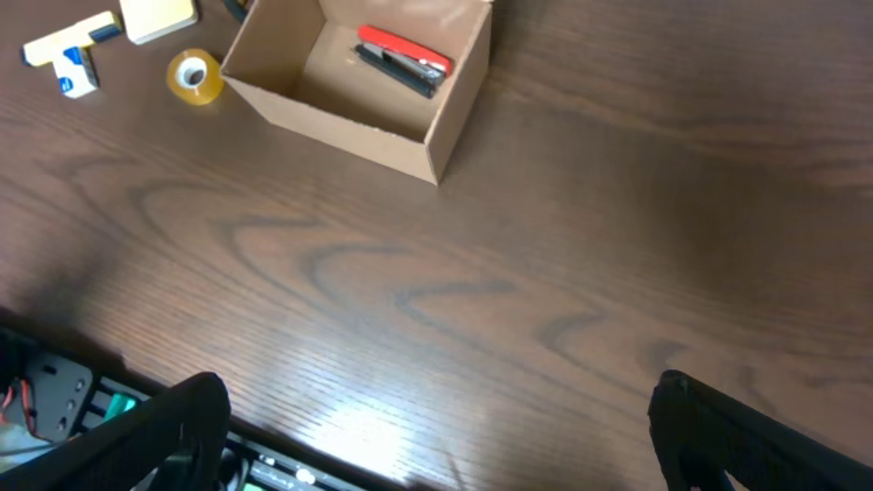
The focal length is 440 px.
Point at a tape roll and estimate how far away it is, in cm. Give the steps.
Location: (195, 82)
Endpoints: (175, 57), (214, 97)
Size in pixels = √((214 − 175)² + (97 − 57)²) = 56 px
True size ≈ 5.8 cm
Distance from the camera = focal length × true size ÷ size in pixels = 440 × 5.8 ÷ 56 = 45.6 cm
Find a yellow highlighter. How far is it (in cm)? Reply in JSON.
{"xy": [98, 27], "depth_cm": 48.7}
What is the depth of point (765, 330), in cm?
38.4
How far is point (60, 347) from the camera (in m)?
0.445
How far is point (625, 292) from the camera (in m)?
0.401
